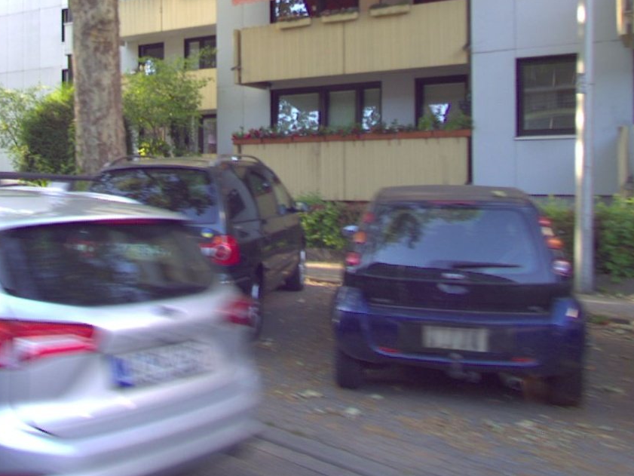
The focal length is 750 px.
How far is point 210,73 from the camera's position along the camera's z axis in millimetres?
24165

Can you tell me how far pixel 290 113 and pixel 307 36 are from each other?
2.87 metres

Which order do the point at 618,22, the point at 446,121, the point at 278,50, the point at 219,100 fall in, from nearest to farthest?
the point at 618,22 → the point at 446,121 → the point at 278,50 → the point at 219,100

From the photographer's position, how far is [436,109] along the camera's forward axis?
16181 mm

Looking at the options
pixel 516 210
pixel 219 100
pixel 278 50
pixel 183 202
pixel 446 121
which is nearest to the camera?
pixel 183 202

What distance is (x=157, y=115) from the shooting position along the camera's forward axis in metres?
18.5

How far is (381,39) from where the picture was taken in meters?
16.5

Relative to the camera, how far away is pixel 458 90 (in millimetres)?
18040

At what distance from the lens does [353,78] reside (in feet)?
61.5

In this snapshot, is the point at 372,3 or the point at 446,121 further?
the point at 372,3

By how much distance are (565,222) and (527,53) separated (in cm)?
1080

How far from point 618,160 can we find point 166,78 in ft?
33.3

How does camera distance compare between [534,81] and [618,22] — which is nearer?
[618,22]

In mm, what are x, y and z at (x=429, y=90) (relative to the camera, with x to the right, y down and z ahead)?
(2548, -3392, 18283)

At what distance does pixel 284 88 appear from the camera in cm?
1963

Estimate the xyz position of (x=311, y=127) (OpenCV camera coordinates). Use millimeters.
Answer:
(-146, -2404, 17126)

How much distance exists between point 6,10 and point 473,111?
86.8 ft

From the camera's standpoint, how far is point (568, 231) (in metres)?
5.47

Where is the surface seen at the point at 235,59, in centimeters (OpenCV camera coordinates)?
(-215, -462, 1984)

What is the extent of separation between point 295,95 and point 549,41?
6.59 metres

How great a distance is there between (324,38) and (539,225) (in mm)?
12281

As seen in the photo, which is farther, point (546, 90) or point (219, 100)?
point (219, 100)

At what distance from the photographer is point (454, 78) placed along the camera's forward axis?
18098 millimetres
